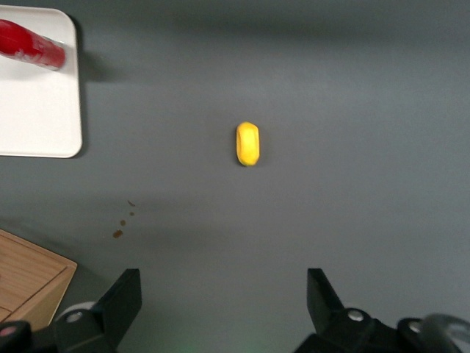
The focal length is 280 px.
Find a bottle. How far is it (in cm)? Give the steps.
Position in the image: (29, 44)
Endpoints: (26, 62), (35, 33)
Size in the image = √((35 - 26)² + (62 - 33)²) = 30 px
Actual size ≈ 4.7 cm
Distance = focal length × actual size / size in the image = 280 × 4.7 / 30 = 43.9 cm
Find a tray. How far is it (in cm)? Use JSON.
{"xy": [40, 118], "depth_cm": 54.0}
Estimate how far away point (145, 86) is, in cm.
54.0
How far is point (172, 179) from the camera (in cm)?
57.6
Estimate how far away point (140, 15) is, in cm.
51.5
